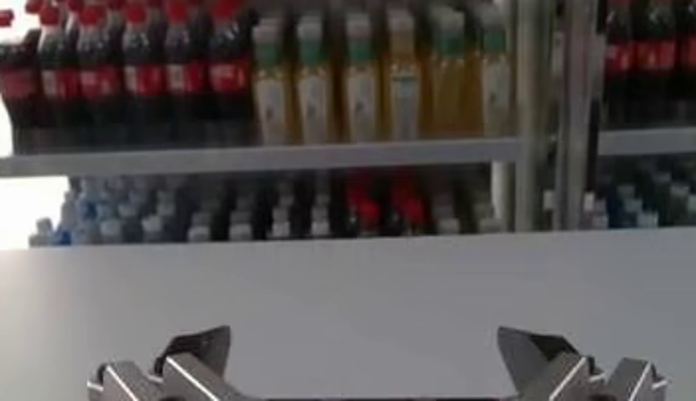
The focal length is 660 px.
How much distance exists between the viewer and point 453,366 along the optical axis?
0.39 metres

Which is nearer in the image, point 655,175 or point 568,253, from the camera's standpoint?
point 568,253

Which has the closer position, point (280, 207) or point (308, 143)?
point (308, 143)

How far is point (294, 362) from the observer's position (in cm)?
40.1

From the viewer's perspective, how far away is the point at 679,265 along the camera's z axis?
49.6cm

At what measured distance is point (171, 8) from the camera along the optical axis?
40.96 inches

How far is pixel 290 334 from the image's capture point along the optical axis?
1.411 feet

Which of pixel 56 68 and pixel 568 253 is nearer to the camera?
pixel 568 253

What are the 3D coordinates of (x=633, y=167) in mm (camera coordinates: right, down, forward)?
(555, -64, 1290)

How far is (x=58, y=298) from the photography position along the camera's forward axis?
1.577 ft

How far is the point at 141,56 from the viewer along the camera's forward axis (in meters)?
1.03

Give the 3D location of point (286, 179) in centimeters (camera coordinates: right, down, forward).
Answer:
(-12.7, -4.3, 133.7)

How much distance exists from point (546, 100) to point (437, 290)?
58.7cm

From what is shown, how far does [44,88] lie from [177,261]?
680 mm

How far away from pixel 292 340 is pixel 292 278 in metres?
0.08

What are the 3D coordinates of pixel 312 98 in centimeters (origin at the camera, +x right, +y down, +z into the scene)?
(-5.9, -16.5, 105.5)

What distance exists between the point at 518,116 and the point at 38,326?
0.81 m

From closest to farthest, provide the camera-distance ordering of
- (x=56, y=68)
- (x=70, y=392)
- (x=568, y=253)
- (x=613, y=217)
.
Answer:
1. (x=70, y=392)
2. (x=568, y=253)
3. (x=56, y=68)
4. (x=613, y=217)

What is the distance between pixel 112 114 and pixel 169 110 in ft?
0.31

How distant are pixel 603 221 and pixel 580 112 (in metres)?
0.26

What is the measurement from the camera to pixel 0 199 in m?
1.79

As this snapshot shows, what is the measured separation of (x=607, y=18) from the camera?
1.01m

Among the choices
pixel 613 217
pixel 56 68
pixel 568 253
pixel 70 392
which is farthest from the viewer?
pixel 613 217
